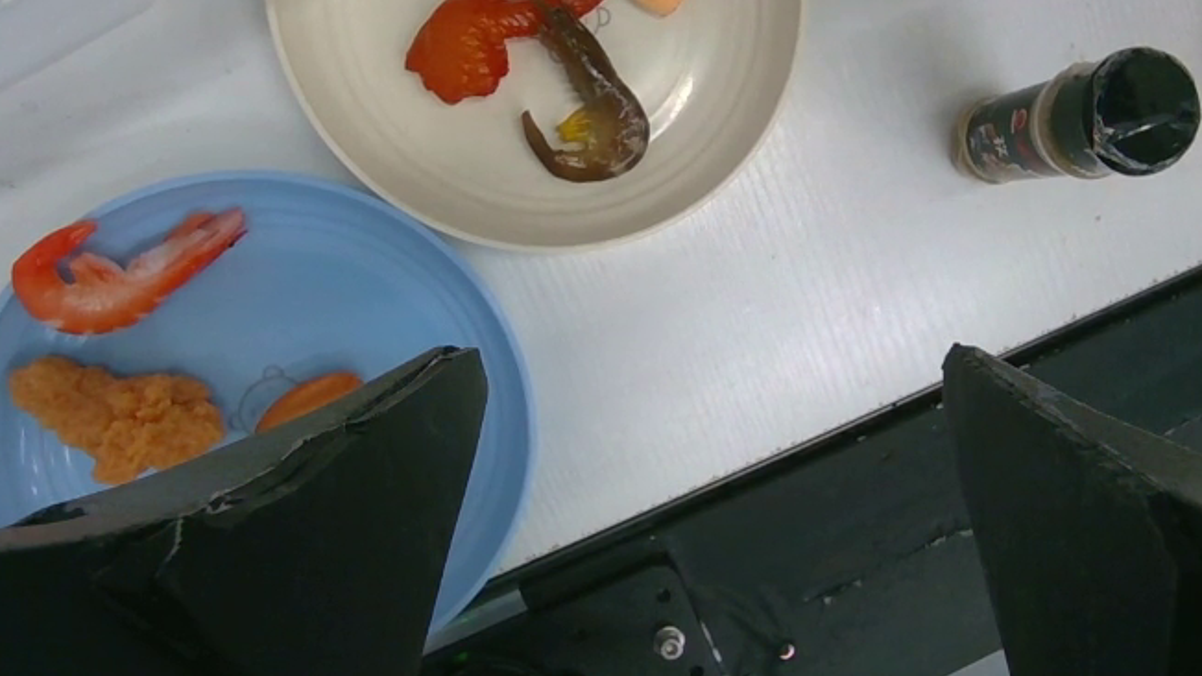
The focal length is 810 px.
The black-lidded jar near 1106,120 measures 3.7 cm across.
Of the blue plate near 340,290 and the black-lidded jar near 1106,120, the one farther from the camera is the blue plate.
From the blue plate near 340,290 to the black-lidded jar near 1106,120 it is 28.4 cm.
